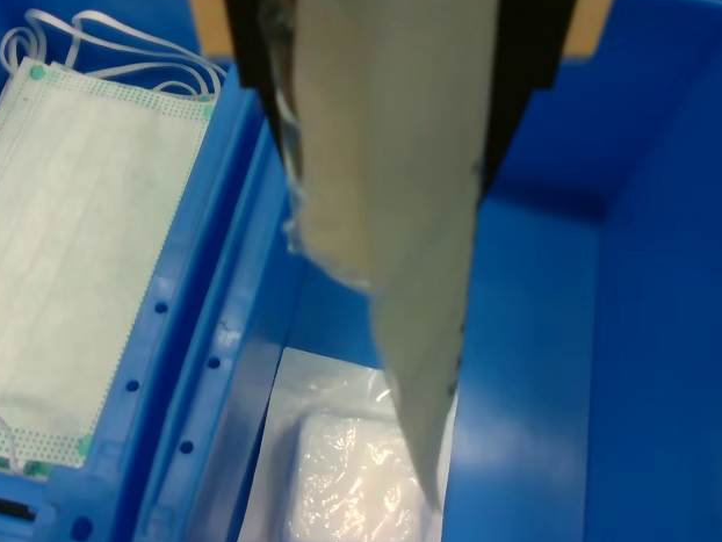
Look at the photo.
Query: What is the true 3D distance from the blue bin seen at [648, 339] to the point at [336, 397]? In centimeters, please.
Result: 12.5 cm
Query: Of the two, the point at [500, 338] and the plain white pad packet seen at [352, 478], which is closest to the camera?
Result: the plain white pad packet seen at [352, 478]
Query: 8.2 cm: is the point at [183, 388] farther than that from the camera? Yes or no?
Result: yes
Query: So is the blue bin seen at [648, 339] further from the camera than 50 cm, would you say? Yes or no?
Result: no
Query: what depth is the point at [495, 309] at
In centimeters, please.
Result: 33.5 cm
